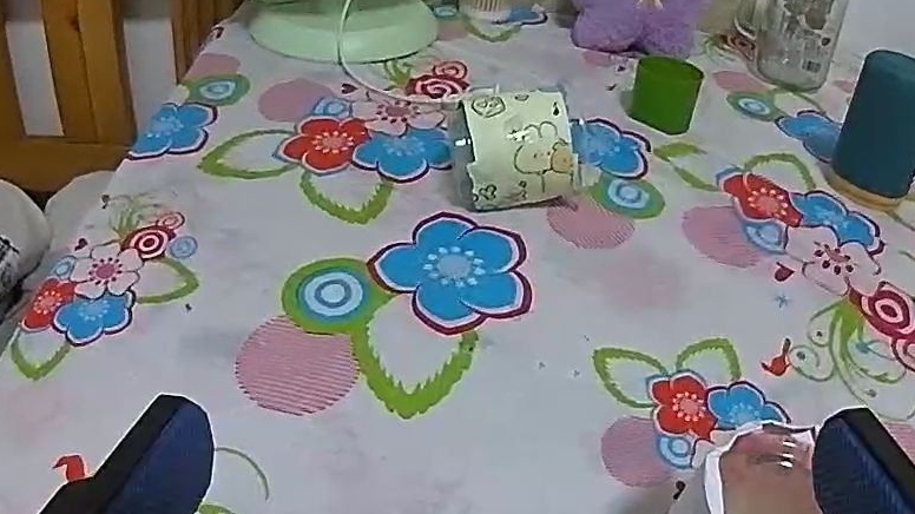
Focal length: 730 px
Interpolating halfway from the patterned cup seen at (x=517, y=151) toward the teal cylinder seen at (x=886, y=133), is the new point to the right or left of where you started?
Right
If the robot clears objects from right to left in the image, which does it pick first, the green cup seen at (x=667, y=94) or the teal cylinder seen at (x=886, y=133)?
The teal cylinder
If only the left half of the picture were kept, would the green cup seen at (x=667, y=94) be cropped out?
Yes
